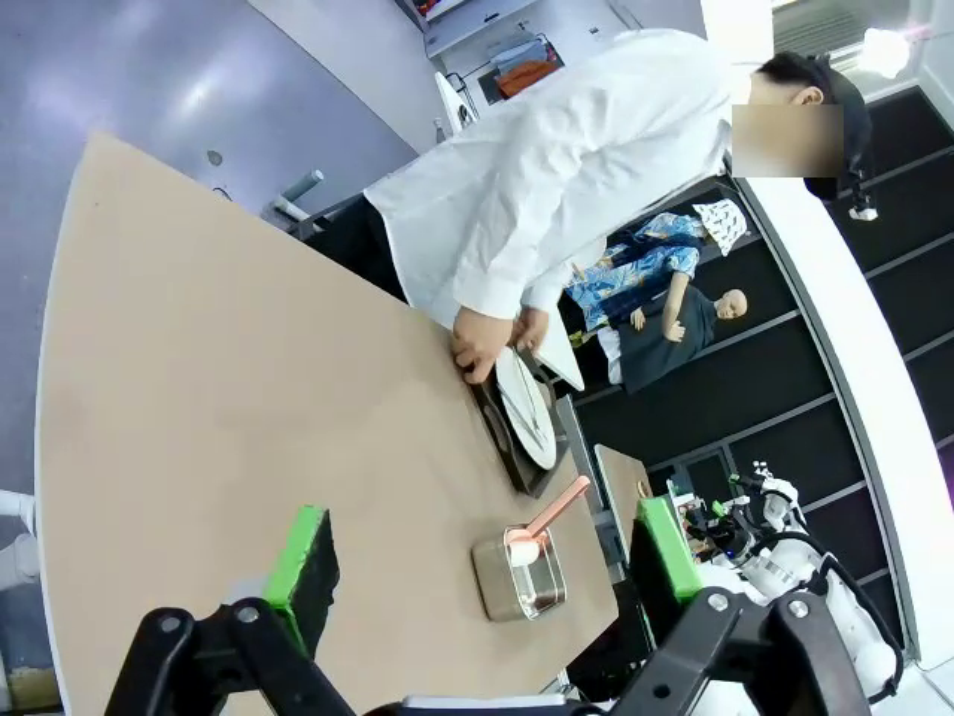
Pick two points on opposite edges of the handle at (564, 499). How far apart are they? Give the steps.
Physical size ≈ 10.7 cm
Edges: (530, 533), (587, 478)
Size in pixels = √((587 − 530)² + (533 − 478)²) = 79 px
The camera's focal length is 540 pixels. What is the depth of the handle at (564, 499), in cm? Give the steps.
Depth = focal length × physical size ÷ size in pixels = 540 × 10.7 ÷ 79 = 73.1 cm
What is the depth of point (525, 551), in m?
0.71
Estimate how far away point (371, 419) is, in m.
0.60
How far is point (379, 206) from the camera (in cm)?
92.0
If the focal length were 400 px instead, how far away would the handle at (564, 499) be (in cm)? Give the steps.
Depth = focal length × physical size ÷ size in pixels = 400 × 10.7 ÷ 79 = 54.2 cm
